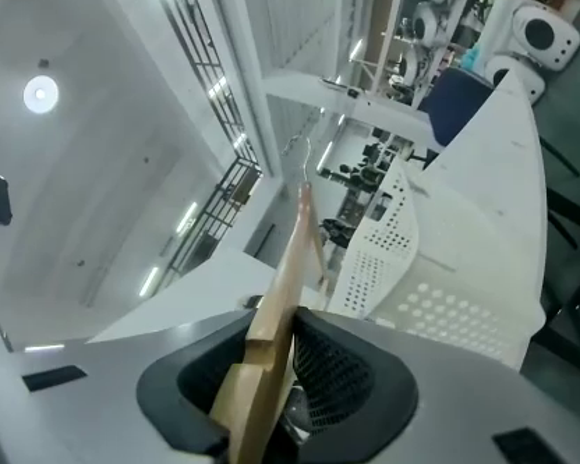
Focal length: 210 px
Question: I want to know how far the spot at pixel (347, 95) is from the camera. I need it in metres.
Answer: 1.79m

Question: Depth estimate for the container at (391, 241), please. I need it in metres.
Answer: 0.50m

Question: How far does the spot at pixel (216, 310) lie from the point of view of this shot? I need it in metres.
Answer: 2.29m

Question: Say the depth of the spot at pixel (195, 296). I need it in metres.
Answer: 2.34m

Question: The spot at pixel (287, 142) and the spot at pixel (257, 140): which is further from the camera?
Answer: The spot at pixel (287, 142)

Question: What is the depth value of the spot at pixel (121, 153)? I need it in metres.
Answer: 3.36m

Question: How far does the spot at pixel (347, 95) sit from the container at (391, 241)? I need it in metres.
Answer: 1.91m

